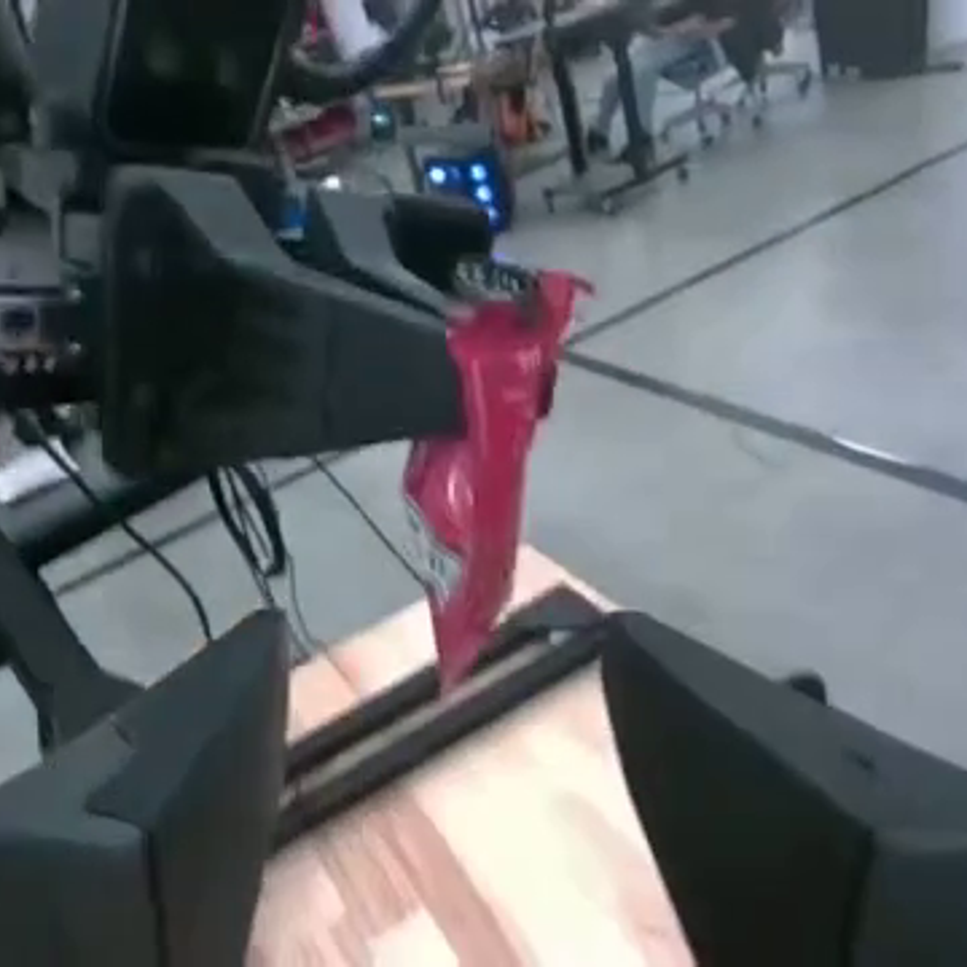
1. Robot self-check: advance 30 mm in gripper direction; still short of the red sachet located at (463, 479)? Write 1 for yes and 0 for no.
1
